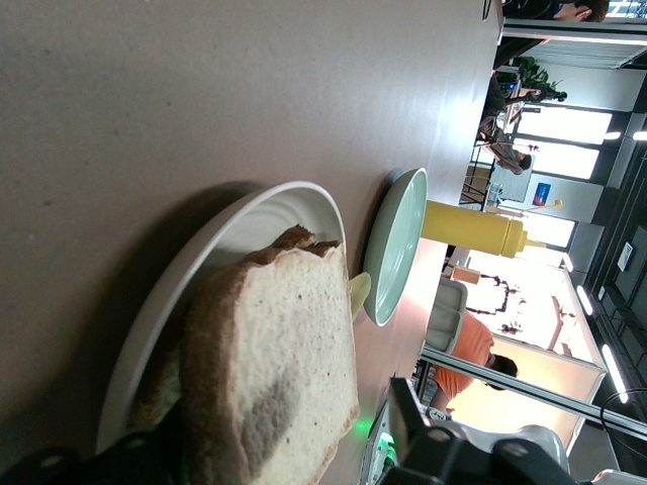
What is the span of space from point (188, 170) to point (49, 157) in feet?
0.183

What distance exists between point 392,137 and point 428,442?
363mm

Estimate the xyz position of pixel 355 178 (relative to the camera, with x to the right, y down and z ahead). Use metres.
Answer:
(0.025, -0.061, 0.347)

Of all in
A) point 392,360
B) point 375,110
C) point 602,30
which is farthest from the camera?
point 602,30

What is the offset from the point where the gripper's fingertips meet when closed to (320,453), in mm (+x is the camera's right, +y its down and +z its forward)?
(8, 33, 15)

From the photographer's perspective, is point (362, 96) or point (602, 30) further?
point (602, 30)

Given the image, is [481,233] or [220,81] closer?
[220,81]

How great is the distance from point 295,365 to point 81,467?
0.264 feet

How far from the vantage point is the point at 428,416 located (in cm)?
86.7

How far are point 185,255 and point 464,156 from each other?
1.160 meters

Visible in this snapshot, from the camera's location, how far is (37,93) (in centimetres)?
10.4

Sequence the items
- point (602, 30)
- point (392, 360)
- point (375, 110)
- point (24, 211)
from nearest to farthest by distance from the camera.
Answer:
point (24, 211) → point (375, 110) → point (392, 360) → point (602, 30)

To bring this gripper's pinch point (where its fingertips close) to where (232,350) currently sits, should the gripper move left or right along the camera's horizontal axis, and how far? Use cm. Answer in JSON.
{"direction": "left", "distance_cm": 2.1}

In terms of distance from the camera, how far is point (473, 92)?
3.208 ft

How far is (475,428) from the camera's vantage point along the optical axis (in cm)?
86.2

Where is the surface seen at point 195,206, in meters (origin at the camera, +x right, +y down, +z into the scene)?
(-0.057, -0.018, 0.170)

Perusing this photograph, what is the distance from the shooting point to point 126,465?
3.97 inches

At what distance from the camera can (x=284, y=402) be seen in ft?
0.499

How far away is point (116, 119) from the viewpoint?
12.6cm

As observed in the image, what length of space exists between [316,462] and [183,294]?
0.095 metres

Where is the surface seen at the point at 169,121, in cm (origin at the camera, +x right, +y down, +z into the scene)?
(-5.9, -4.7, 14.6)

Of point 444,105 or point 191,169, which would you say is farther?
point 444,105

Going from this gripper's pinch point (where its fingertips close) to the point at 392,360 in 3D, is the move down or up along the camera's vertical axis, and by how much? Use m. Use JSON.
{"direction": "down", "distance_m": 0.194}

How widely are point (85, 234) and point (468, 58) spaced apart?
0.818 m

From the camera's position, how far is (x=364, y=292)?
0.326 m

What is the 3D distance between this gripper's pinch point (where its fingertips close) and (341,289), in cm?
6.3

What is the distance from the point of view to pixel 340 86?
27.1 centimetres
